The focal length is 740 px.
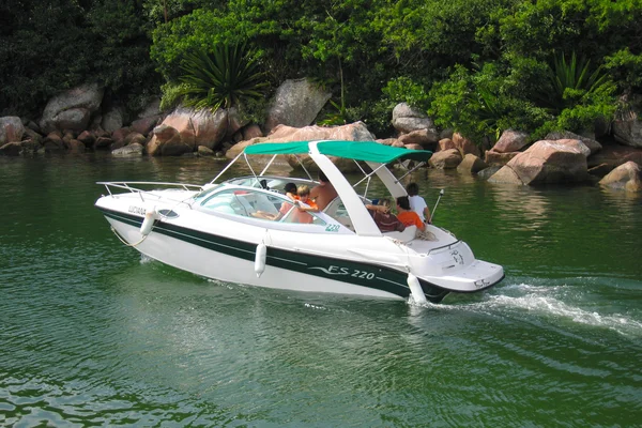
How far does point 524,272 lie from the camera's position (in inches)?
433

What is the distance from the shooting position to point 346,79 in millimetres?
28859

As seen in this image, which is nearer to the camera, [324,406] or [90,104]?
[324,406]

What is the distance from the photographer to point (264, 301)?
9.74 metres

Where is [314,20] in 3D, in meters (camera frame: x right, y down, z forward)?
(-0.27, -7.46, 28.59)

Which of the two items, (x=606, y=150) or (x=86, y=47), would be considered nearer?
(x=606, y=150)

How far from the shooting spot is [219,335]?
28.1 ft

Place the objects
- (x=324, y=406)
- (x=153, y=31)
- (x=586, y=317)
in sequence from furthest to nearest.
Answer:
(x=153, y=31) > (x=586, y=317) > (x=324, y=406)

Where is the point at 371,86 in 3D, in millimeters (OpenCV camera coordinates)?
(1923, -4837, 27984)

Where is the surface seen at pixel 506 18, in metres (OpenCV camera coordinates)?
(5.76, -6.06, 22.95)

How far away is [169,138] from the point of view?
1110 inches

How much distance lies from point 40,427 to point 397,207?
565 centimetres

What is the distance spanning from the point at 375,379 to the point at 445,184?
44.1 ft

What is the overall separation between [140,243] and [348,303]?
3589 millimetres

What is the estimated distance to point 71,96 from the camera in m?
32.1

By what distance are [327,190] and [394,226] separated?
1.23m

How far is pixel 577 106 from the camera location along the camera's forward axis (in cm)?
2183

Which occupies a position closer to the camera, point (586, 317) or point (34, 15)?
point (586, 317)

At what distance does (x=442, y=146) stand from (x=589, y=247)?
12.4 meters

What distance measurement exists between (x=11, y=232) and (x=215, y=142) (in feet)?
51.6

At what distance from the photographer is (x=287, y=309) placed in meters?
9.41

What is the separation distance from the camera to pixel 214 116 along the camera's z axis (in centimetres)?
2881

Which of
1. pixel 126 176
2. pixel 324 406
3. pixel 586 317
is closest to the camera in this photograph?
pixel 324 406
